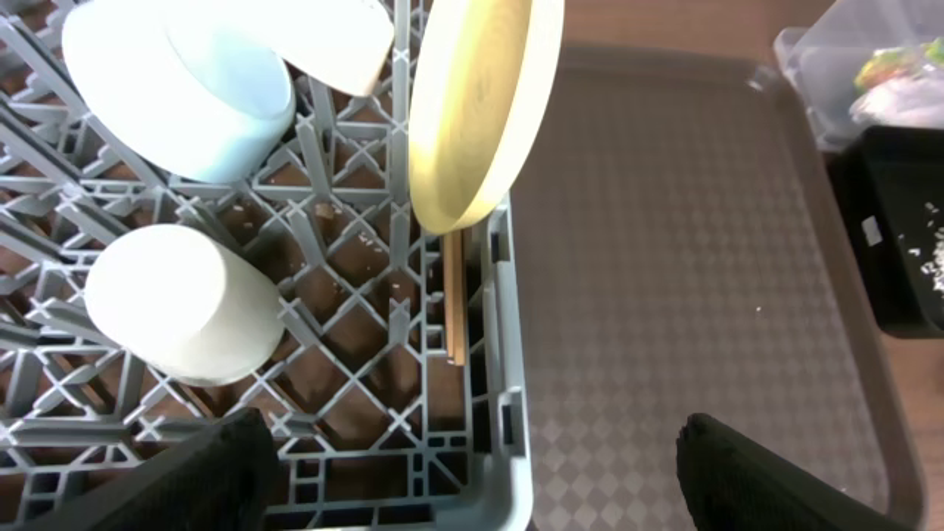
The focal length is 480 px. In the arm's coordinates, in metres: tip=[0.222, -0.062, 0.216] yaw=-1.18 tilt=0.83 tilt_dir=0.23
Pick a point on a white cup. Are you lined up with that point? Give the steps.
White cup: at (182, 301)
Going straight down, the gripper lands at: (413, 442)
Error right in the image: about -0.110 m
Error up in the image: about 0.057 m
Image right, in the arm's axes = (cos(yaw), sin(yaw)) = (cos(-1.18), sin(-1.18)) = (0.381, -0.925)
Image up, in the arm's axes = (-sin(yaw), cos(yaw)) = (0.925, 0.381)
Move = error right * image right + error up * image up = -0.110 * (0.381, -0.925) + 0.057 * (0.925, 0.381) = (0.011, 0.123) m
Target = tip + move = (0.222, -0.062) + (0.011, 0.123) = (0.233, 0.061) m
Length of the move = sqrt(0.011^2 + 0.123^2) = 0.123 m
Lined up (within 0.02 m)? 0.123 >= 0.02, so no
